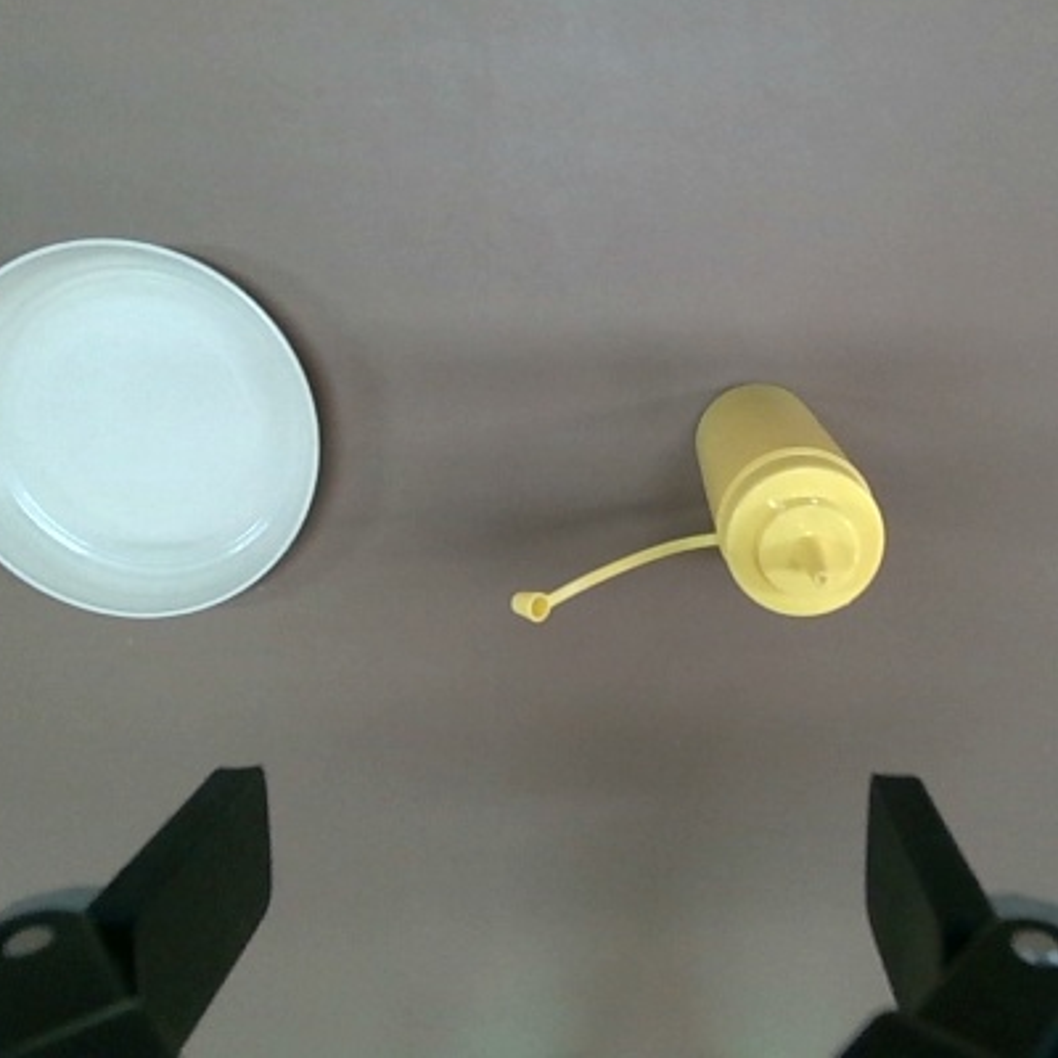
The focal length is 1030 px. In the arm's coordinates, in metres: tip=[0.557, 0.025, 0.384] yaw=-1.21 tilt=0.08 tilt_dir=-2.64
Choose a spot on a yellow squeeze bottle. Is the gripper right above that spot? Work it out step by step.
Yellow squeeze bottle: pixel (800, 527)
Spot straight below the gripper: (607, 396)
Gap right in the picture ≈ 0.073 m
Gap up in the picture ≈ -0.021 m
Picture right, in the arm's axes = (cos(yaw), sin(yaw)) = (cos(-1.21), sin(-1.21)) = (0.353, -0.936)
Picture up, in the arm's axes = (-sin(yaw), cos(yaw)) = (0.936, 0.353)
Move = gap right × picture right + gap up × picture up = 0.073 × (0.353, -0.936) + (-0.021) × (0.936, 0.353) = (0.006, -0.076) m
Goal = tip + move = (0.557, 0.025) + (0.006, -0.076) = (0.563, -0.051) m
Length of the move = √(0.006² + (-0.076)²) = 0.076 m
Lined up (within 0.02 m)? 0.076 ≥ 0.02, so no
